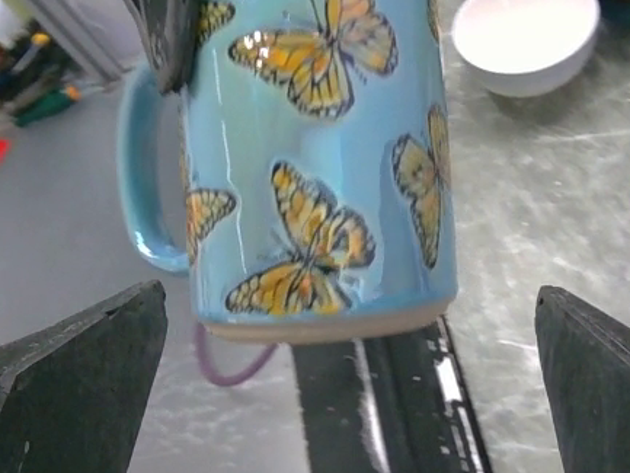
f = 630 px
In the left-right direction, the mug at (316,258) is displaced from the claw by 0.9 centimetres left.
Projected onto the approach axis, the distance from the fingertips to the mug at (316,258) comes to 1.7 centimetres.
